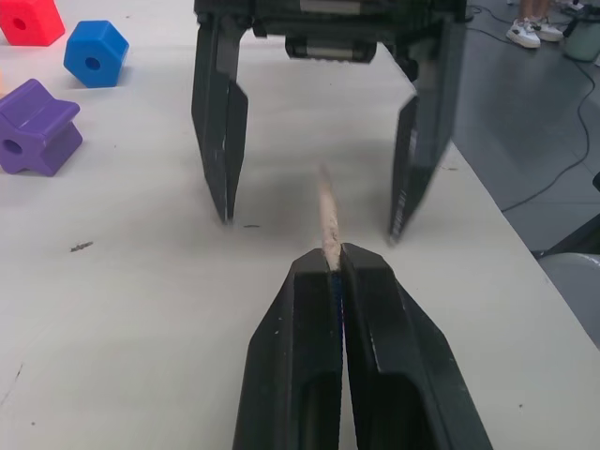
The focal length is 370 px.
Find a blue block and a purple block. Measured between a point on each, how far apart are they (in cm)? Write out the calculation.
Blue block: at (97, 47), depth ≈ 20.0 cm
Purple block: at (40, 136), depth ≈ 14.9 cm
Difference in the image plane ≈ 6.1 cm
Depth difference = 20.0 − 14.9 = 5.1 cm
Distance = √(difference in the image plane² + depth difference²) = √(6.1² + 5.1²) = 8.0 cm
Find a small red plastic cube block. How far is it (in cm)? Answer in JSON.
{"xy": [30, 22], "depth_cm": 25.0}
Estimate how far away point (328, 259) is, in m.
0.097
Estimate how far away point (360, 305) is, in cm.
7.0
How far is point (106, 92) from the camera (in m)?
0.218
